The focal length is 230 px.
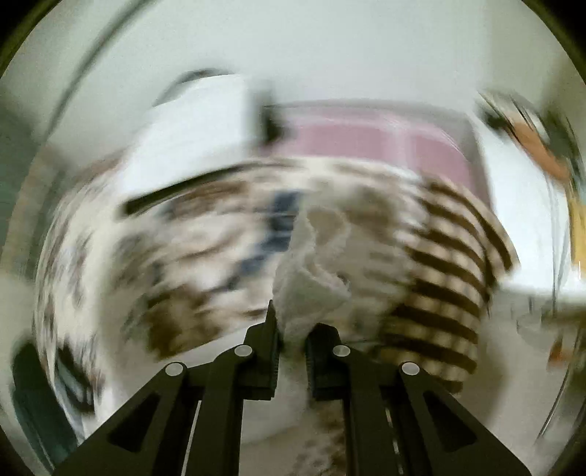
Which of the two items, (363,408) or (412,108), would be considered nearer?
(363,408)

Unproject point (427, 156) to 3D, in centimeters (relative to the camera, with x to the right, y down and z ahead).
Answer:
(25.5, -18.6, 34.9)

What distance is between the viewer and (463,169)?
0.322m

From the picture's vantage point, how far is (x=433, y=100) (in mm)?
324

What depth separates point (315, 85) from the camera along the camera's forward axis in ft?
1.288

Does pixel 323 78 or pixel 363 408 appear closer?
pixel 363 408

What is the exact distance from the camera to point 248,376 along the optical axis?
64 millimetres

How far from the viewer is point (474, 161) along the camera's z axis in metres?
0.313

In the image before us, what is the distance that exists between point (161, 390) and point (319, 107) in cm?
56.0

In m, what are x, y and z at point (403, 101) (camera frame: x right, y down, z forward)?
(0.231, -0.325, 0.361)

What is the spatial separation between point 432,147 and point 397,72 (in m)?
0.168

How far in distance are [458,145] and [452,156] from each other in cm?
4.4

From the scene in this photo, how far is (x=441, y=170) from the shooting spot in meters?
0.333

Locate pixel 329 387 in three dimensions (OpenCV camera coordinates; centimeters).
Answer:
(1.1, 4.3, 6.2)

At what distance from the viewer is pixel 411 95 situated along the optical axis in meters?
0.336

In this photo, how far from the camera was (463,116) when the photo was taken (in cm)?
31.9

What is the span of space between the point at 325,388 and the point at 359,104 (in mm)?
531

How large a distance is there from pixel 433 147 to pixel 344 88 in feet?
0.734

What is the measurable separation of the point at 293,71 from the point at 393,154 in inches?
10.85

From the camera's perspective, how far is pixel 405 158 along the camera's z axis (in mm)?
360
